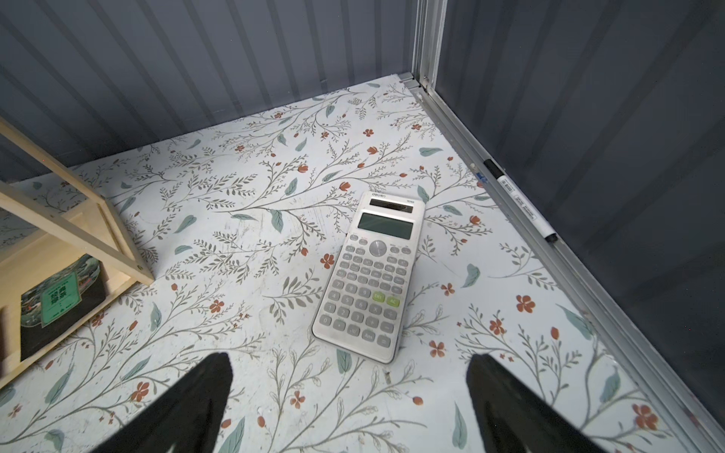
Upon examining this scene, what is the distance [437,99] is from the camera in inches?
19.11

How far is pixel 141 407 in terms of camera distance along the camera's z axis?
23.3cm

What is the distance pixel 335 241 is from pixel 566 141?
265 mm

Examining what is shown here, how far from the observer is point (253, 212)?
0.348 meters

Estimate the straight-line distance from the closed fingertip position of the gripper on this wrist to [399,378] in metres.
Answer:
0.155

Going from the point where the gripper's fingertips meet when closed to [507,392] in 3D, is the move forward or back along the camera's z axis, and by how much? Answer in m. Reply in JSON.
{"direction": "back", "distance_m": 0.022}

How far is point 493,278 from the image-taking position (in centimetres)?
26.1

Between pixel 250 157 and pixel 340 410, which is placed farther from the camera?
pixel 250 157

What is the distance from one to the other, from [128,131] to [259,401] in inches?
20.00

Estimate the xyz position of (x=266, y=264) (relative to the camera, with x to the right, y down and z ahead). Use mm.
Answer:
(-100, 47, 301)

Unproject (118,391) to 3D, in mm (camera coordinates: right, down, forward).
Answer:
(-222, 152, 243)

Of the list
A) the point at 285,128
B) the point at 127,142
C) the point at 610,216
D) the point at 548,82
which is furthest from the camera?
the point at 127,142

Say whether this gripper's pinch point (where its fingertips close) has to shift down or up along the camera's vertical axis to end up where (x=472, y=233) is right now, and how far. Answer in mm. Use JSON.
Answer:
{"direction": "up", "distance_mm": 38}

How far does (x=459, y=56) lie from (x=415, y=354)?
1.396 ft

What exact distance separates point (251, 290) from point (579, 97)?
37.5cm

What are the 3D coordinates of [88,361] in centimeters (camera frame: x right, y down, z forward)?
(-27.2, 13.5, 26.3)

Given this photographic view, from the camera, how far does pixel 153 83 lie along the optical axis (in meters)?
0.426

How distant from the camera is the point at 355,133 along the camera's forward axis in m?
0.415

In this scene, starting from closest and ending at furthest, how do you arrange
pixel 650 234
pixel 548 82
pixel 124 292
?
pixel 650 234 < pixel 548 82 < pixel 124 292

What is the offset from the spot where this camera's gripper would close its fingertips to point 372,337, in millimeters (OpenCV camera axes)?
(19, 48, 138)

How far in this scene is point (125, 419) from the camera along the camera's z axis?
0.229 meters

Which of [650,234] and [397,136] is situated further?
[397,136]

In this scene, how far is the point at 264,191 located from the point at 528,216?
0.345 meters

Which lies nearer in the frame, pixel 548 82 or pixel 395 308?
pixel 395 308

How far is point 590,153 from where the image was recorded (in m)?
0.240

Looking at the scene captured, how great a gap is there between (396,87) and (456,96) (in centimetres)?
10.8

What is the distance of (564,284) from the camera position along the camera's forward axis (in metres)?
0.252
